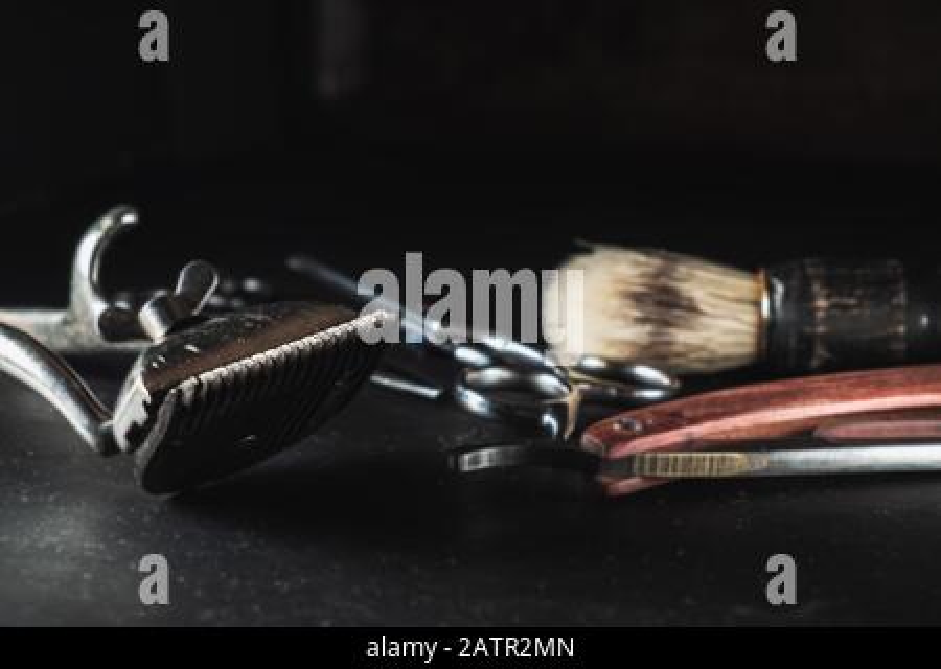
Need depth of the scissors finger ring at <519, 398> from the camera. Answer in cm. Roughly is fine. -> Roughly 55 cm
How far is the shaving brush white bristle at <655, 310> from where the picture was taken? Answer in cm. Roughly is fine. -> Roughly 57 cm
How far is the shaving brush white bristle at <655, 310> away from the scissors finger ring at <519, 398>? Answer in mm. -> Roughly 45 mm
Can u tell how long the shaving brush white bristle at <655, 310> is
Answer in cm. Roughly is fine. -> Roughly 5 cm
